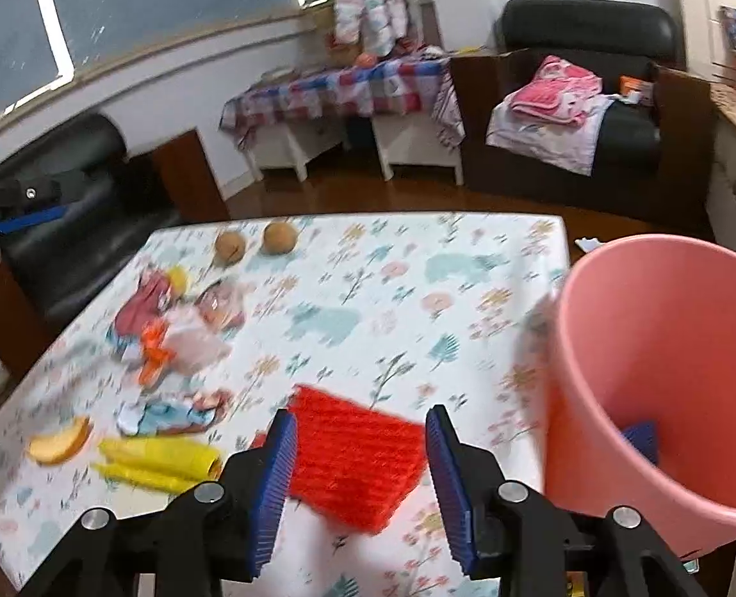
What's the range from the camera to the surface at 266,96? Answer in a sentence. The distance between the camera and the surface at 266,96 comes out to 170.2 cm.
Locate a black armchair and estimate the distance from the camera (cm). 588,29, 114.4 cm
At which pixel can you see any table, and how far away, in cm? 486,253, 31.5 cm
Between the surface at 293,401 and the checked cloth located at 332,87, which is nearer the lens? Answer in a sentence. Looking at the checked cloth located at 332,87 and the surface at 293,401, what sits nearer the lens is the surface at 293,401.
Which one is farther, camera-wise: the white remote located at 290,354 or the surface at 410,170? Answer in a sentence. I don't see any white remote in this image.
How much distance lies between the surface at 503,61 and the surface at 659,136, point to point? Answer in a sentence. The distance of the surface at 503,61 from the surface at 659,136 is about 56.8 cm.
